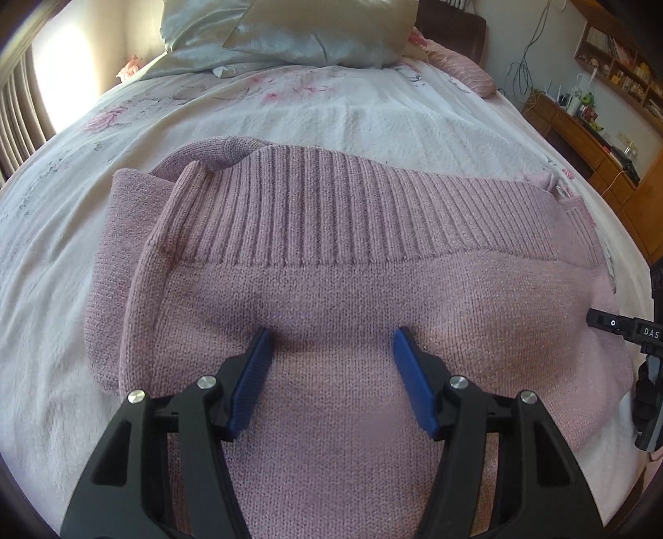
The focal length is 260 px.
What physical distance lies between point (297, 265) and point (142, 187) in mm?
128

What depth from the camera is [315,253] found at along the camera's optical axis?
0.124 metres

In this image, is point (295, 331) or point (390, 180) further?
point (390, 180)

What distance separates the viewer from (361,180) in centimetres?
14.0

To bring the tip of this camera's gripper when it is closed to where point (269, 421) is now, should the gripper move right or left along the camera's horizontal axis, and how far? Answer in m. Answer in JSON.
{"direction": "left", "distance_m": 0.026}

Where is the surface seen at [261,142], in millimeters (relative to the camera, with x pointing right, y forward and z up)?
(-47, 148, 85)

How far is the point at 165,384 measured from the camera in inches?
3.37

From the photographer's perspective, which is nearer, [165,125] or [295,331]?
[295,331]

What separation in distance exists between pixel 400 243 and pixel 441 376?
0.072 metres

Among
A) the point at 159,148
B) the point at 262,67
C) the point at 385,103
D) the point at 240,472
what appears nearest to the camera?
the point at 240,472

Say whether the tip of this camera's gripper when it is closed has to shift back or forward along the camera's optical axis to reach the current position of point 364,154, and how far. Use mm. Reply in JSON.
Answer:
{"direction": "forward", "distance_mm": 90}

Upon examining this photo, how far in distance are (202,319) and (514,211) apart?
0.677 ft

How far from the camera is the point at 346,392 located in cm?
10.0

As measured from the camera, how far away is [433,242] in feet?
0.425

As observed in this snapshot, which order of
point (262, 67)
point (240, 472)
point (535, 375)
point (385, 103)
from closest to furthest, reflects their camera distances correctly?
point (240, 472) → point (535, 375) → point (385, 103) → point (262, 67)

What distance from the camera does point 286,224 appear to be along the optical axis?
128 mm

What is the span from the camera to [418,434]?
8.8 centimetres

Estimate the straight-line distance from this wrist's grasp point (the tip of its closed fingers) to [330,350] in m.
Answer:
0.020

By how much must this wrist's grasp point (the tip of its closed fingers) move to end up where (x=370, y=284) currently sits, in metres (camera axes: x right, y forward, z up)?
(0.018, -0.010, 0.029)

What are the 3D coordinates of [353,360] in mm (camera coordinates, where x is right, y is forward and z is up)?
(9, 108, -39)

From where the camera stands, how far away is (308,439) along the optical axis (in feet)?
0.285

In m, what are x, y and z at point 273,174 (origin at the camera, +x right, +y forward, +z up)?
(-0.034, 0.136, 0.056)

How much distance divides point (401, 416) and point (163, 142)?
31.3cm

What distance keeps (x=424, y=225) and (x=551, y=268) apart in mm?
103

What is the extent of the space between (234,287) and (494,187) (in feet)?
0.610

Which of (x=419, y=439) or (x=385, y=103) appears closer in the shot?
(x=419, y=439)

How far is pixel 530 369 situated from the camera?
0.099 meters
